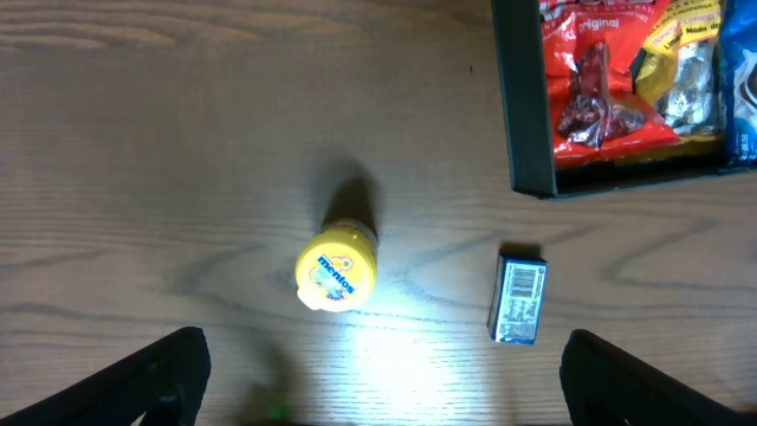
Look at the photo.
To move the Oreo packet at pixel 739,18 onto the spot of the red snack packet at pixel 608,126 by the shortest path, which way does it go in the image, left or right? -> left
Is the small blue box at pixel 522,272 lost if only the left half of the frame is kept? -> yes
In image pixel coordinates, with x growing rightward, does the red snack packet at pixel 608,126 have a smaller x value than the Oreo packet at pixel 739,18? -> yes
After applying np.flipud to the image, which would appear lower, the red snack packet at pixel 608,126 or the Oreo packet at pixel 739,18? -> the Oreo packet
